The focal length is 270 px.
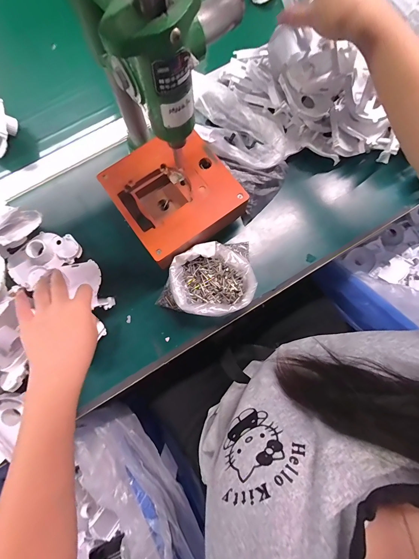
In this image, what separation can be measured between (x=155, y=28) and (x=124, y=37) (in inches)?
0.83

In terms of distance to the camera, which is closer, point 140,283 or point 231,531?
point 231,531

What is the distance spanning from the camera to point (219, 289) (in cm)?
38.4

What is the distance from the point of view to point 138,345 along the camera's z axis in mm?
391

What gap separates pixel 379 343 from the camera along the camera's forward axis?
10.79 inches

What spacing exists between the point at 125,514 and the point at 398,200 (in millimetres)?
713

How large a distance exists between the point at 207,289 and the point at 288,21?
1.159ft

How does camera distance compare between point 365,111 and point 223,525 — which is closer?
point 223,525

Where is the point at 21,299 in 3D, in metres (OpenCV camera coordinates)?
(-0.223, 0.024, 0.321)

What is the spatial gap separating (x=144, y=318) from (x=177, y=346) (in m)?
0.07

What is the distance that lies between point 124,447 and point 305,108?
0.64 meters

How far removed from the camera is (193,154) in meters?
0.37

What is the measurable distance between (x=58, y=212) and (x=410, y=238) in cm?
81.8

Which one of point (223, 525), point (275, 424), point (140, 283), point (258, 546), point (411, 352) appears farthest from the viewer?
point (140, 283)

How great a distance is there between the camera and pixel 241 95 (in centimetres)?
42.0

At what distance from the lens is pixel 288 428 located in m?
0.27

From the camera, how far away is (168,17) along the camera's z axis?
0.17 meters

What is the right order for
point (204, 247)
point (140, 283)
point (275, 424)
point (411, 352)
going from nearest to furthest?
point (411, 352)
point (275, 424)
point (204, 247)
point (140, 283)

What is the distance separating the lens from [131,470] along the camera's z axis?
47.4 cm

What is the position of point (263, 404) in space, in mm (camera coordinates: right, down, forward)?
(62, 143, 309)

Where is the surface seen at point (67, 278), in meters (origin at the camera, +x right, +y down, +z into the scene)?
(-0.203, -0.002, 0.388)

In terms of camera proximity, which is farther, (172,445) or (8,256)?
(172,445)

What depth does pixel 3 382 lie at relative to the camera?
0.33 meters
